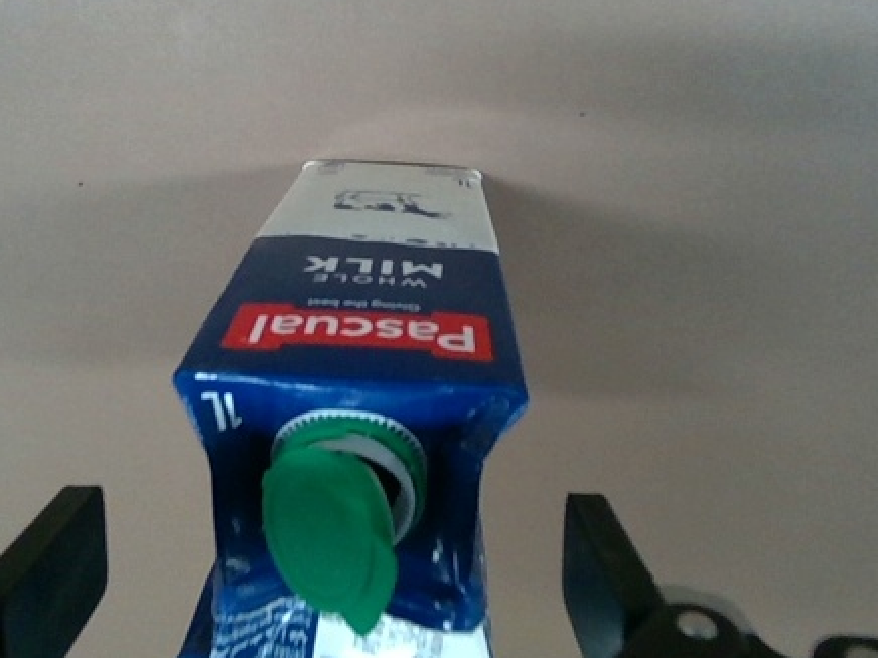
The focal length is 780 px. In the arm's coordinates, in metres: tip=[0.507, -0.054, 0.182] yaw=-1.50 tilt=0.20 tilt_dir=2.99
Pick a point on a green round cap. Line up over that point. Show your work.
Green round cap: at (327, 518)
Going straight down, the gripper lands at: (335, 534)
Error right in the picture: about 0.001 m
Error up in the picture: about 0.020 m
Picture right, in the arm's axes = (cos(yaw), sin(yaw)) = (cos(-1.50), sin(-1.50)) = (0.071, -0.997)
Picture up, in the arm's axes = (-sin(yaw), cos(yaw)) = (0.997, 0.071)
Move = error right * picture right + error up * picture up = 0.001 * (0.071, -0.997) + 0.020 * (0.997, 0.071) = (0.020, 0.000) m
Target = tip + move = (0.507, -0.054) + (0.020, 0.000) = (0.527, -0.054) m
Length of the move = sqrt(0.020^2 + 0.000^2) = 0.02000 m
Lined up already (within 0.02 m)? 0.02000 >= 0.02, so no
